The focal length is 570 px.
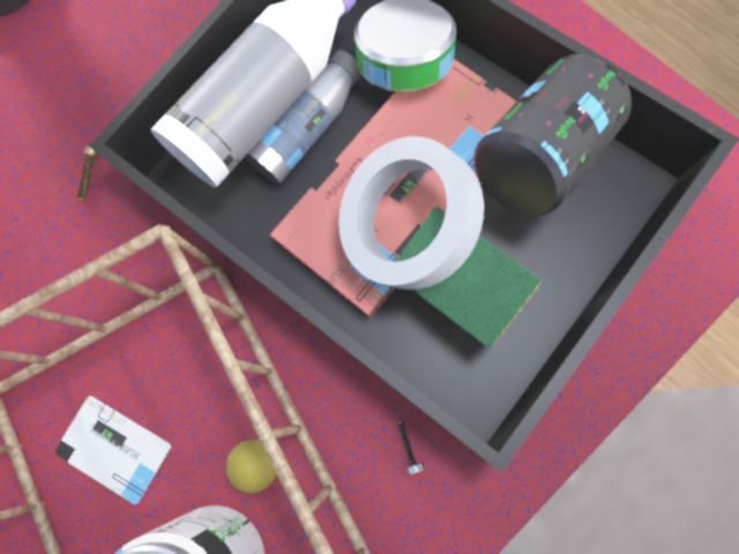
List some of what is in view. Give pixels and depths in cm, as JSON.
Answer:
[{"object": "card", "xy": [112, 449], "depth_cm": 47.4}, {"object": "ball", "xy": [249, 466], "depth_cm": 42.5}, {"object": "bottle", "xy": [249, 87], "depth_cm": 42.9}]

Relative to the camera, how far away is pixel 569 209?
1.605ft

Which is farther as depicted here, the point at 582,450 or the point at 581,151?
the point at 582,450

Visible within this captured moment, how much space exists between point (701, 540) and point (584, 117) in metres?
0.541

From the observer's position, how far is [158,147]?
0.513m

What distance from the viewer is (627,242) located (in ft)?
1.572

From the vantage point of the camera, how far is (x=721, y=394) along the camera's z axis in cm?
92.4

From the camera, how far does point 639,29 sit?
144.7cm

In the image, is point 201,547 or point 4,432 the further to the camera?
point 4,432

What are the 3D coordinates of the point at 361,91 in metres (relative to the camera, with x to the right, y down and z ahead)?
(-0.007, -0.173, 0.528)

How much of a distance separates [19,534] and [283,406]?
0.792ft

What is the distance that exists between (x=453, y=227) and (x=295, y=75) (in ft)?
0.599

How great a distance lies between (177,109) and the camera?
426 millimetres

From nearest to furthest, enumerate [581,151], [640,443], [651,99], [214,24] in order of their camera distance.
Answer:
[581,151]
[651,99]
[214,24]
[640,443]

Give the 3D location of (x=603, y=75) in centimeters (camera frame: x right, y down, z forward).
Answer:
(16.9, -14.6, 41.0)

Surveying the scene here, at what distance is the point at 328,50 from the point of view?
466 millimetres

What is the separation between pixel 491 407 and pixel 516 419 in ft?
0.173

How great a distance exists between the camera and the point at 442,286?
421mm
